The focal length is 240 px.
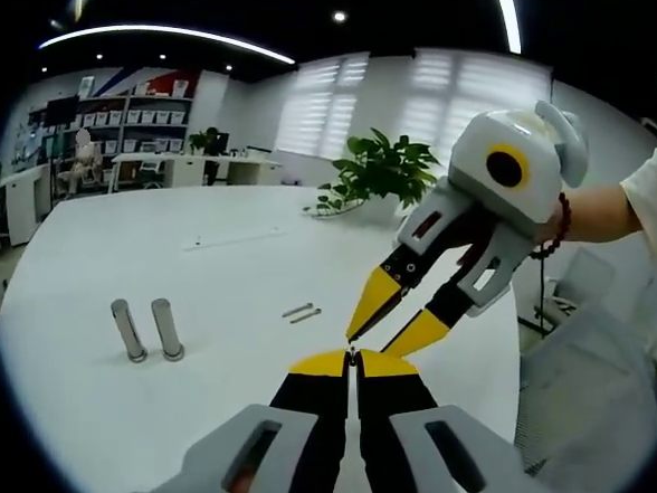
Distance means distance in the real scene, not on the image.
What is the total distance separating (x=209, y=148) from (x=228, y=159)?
0.364 m

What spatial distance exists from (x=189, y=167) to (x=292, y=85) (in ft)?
8.778

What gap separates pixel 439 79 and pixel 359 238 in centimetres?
257.2

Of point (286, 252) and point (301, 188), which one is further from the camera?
point (301, 188)

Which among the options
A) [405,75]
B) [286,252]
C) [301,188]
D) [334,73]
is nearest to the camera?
[286,252]

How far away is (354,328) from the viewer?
0.136 meters

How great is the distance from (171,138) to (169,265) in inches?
194.55

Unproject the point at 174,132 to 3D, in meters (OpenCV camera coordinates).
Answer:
(-3.171, -2.274, 3.642)

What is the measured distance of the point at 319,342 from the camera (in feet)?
0.860

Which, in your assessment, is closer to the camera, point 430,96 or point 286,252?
point 286,252

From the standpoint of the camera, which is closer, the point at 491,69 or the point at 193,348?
the point at 193,348

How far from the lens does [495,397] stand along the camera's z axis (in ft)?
0.622

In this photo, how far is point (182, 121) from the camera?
3676 millimetres

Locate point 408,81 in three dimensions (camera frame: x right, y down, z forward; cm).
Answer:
(92.4, -202.8, 224.9)

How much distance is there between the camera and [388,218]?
88.2cm

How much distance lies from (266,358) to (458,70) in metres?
3.018

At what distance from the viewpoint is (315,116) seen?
334.2 cm

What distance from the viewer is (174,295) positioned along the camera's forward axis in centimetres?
27.2

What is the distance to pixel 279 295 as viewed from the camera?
0.337 m

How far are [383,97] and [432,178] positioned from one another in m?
2.419

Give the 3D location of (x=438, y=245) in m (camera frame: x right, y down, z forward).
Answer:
(0.070, -0.001, 0.140)

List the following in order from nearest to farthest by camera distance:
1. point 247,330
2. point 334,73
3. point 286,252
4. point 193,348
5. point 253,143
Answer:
1. point 193,348
2. point 247,330
3. point 286,252
4. point 334,73
5. point 253,143

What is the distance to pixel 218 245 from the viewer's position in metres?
0.442
